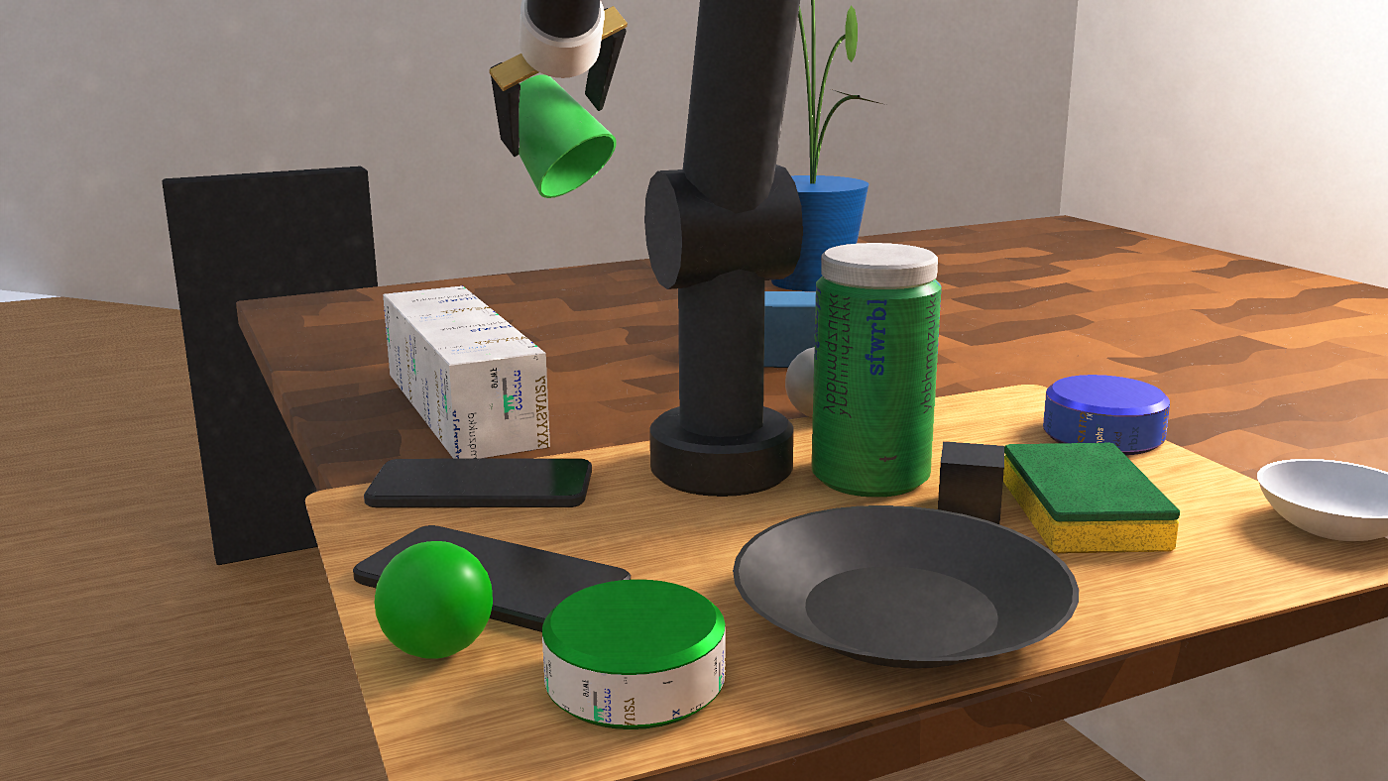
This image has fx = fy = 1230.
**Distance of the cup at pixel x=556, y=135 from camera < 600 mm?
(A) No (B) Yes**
(A)

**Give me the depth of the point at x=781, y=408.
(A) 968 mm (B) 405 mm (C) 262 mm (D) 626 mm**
(A)

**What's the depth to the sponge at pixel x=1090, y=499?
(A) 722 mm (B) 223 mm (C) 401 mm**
(A)

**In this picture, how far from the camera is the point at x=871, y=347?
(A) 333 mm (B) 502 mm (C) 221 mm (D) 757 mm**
(D)

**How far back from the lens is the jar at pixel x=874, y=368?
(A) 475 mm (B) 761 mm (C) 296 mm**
(B)

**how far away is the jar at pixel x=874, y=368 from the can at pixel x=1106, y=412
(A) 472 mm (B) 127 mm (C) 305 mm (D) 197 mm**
(D)

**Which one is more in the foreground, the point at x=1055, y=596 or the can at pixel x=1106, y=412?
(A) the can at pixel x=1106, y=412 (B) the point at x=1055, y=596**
(B)

